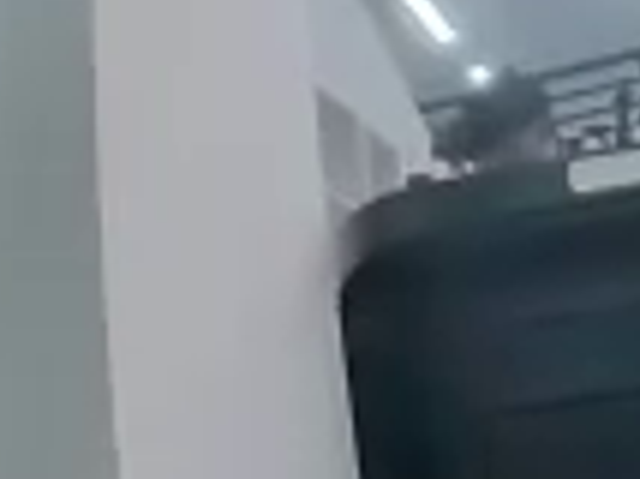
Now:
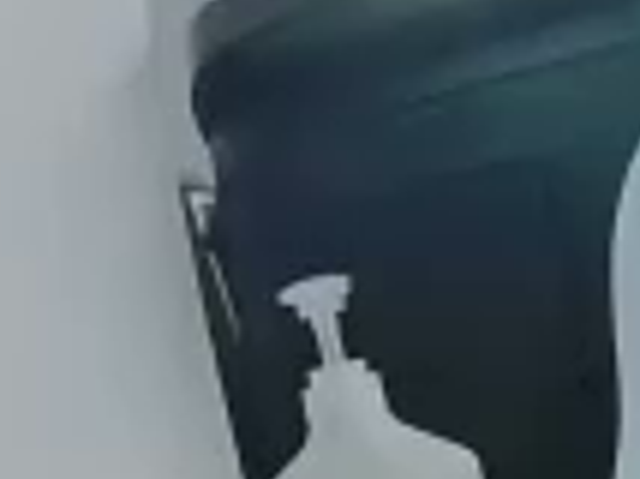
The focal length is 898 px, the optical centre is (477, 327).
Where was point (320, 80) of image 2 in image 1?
[479, 285]
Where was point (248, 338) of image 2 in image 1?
out of view
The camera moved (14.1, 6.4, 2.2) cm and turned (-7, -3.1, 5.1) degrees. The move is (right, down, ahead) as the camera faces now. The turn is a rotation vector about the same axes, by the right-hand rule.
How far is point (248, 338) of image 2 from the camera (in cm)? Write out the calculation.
Same point in image 1: out of view, so can't triangulate
Depth by eye ≈ 64.7 cm
